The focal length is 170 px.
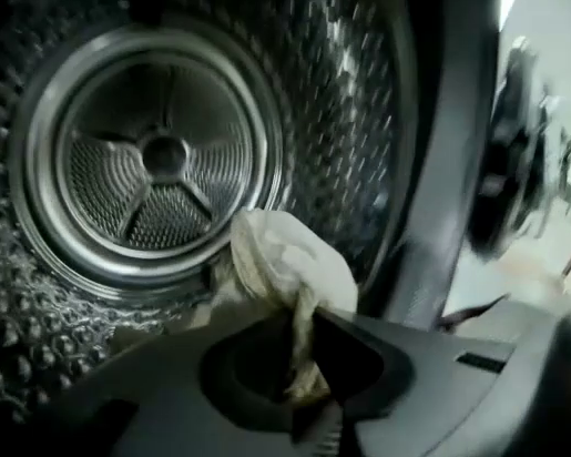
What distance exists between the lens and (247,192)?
1.451ft

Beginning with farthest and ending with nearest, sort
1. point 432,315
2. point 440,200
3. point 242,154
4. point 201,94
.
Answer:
point 242,154 → point 201,94 → point 440,200 → point 432,315

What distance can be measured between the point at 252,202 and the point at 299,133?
22.0cm

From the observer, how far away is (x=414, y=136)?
0.589ft

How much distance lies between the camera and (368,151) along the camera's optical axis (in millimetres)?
287

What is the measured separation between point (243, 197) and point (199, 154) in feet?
0.51

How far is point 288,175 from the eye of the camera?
1.511 feet

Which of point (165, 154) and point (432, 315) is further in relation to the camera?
point (165, 154)

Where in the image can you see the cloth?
(284,260)

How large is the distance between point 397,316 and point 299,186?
0.38 metres

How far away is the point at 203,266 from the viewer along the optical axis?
1.207 feet

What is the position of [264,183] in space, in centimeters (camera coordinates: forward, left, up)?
(44.9, 5.9, 12.3)

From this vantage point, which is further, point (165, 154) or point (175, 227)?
point (175, 227)

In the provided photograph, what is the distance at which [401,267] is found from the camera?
167mm

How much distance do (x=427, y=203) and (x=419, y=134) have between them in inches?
3.77

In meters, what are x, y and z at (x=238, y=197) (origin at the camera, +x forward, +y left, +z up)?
(0.438, 0.125, 0.081)

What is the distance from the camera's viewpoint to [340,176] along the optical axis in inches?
13.88

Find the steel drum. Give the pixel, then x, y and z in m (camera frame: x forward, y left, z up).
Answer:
(161, 155), at (0.284, 0.253, 0.145)

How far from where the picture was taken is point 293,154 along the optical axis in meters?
0.43
